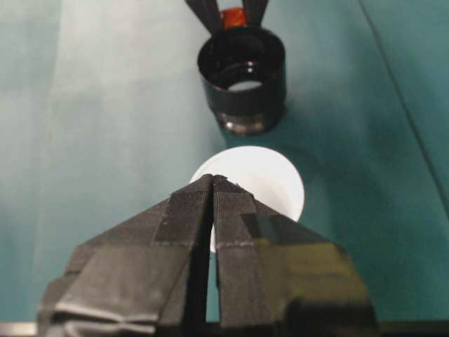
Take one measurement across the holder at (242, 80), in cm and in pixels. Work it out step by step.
Physical span ≈ 6.7 cm
Edge pixels: (199, 71), (284, 54)
Span in the image = √((284 − 199)² + (71 − 54)²) = 87 px
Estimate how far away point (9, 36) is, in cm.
51.9
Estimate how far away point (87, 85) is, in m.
0.456
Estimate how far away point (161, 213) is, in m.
0.087
